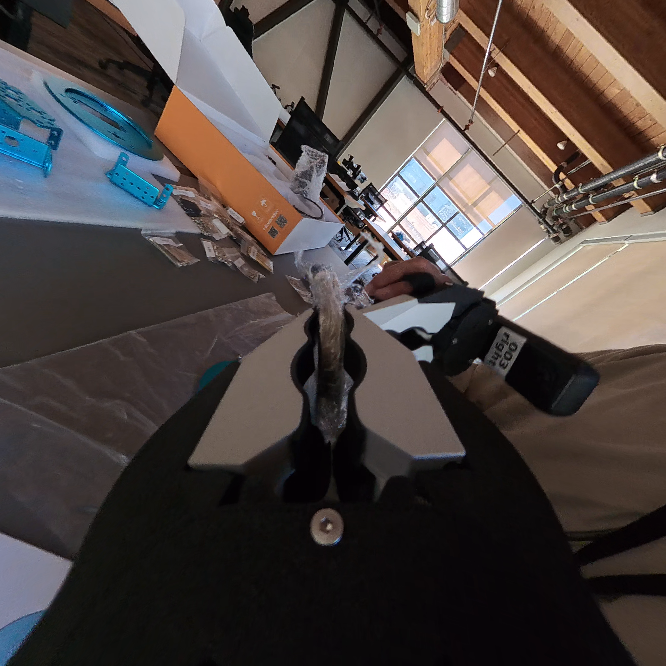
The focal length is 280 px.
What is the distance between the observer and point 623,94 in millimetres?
3087

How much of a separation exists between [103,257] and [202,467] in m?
0.266

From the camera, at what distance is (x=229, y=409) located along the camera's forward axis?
7.7 cm

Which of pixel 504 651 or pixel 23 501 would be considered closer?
pixel 504 651

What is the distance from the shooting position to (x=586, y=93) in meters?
3.416

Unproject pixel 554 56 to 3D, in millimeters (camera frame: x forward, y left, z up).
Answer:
(3420, -2715, 3390)

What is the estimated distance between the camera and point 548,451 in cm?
28.4

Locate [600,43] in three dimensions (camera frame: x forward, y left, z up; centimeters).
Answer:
(253.0, -242.0, 261.7)

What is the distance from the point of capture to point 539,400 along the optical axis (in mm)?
201

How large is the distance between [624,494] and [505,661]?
0.288 metres

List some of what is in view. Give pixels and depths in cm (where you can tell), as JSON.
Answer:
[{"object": "blue ring plate", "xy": [101, 122]}, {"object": "grey table", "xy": [72, 274], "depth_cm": 21.3}]

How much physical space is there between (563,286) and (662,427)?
4.665m

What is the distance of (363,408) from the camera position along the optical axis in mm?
78

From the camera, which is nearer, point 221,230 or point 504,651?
point 504,651

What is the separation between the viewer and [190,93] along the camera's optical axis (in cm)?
48.3

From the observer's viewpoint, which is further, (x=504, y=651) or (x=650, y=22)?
(x=650, y=22)

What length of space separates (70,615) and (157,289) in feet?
0.876

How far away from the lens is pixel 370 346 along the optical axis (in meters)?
0.103
